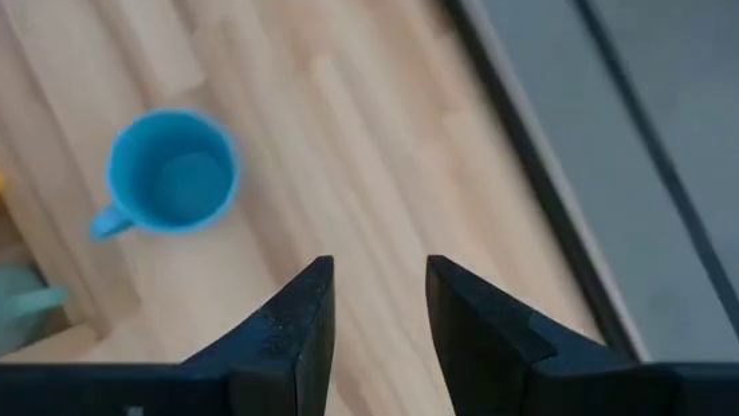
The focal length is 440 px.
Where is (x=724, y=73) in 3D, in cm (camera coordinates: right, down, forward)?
(133.4, -50.8, 169.7)

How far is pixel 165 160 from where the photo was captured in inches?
14.75

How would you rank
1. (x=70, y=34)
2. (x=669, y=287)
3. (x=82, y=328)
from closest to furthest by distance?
1. (x=82, y=328)
2. (x=70, y=34)
3. (x=669, y=287)

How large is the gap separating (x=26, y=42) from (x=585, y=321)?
0.598 meters

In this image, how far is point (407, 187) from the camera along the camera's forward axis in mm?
436

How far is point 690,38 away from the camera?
168.0 centimetres

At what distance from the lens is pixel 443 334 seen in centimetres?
9.5

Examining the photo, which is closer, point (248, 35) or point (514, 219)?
point (248, 35)

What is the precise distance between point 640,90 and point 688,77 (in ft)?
0.739

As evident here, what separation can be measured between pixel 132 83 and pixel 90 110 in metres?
0.043

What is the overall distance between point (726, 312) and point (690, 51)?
949 millimetres

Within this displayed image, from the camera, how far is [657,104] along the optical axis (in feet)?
5.300

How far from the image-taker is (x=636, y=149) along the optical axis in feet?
5.160

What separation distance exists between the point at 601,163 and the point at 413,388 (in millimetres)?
1387

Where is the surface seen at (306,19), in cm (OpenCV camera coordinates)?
(-6.3, -18.7, 42.8)

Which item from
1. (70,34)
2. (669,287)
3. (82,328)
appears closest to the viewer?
(82,328)

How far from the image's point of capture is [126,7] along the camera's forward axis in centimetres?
38.8

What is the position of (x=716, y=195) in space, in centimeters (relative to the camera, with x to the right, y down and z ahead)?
(124.7, -4.7, 163.2)

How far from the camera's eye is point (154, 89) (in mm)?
388

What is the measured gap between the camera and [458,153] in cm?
45.2

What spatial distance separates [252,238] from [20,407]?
370mm

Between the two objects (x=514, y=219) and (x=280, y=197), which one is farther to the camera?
(x=514, y=219)

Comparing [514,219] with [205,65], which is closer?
[205,65]
